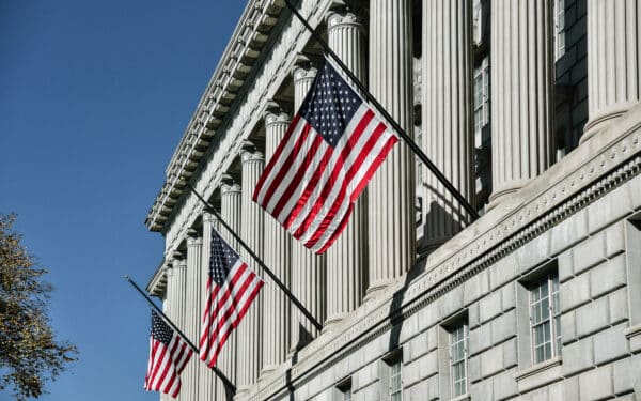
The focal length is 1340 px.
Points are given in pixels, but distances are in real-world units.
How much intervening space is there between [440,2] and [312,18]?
42.9 feet

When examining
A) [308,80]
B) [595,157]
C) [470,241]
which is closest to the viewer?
[595,157]

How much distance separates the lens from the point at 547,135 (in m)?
31.3

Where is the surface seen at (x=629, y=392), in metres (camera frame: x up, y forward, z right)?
(-3.43, 23.98, 5.52)

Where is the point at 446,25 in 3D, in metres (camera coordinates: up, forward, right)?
(4.89, 37.56, 3.51)

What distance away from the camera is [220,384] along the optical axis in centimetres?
6688

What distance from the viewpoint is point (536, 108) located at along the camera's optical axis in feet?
103

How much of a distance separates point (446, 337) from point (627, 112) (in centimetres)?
954

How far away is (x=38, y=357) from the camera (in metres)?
58.6

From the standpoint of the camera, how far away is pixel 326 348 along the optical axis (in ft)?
141

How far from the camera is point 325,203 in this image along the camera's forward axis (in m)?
33.1

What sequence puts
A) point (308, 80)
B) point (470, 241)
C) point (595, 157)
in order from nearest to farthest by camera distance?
point (595, 157) → point (470, 241) → point (308, 80)

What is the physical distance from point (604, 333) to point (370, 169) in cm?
822

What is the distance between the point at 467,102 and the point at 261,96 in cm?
2351

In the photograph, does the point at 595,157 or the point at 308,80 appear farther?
the point at 308,80

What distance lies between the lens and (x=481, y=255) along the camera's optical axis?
3062 centimetres

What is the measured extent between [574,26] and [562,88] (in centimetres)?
183

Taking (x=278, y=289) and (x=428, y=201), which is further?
(x=278, y=289)

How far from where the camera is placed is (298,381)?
4656 cm

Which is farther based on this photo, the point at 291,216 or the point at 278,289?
the point at 278,289

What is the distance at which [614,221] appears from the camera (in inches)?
982

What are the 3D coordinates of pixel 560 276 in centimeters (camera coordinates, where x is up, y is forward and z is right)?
(-152, 2694, 480)

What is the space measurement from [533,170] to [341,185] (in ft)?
15.2
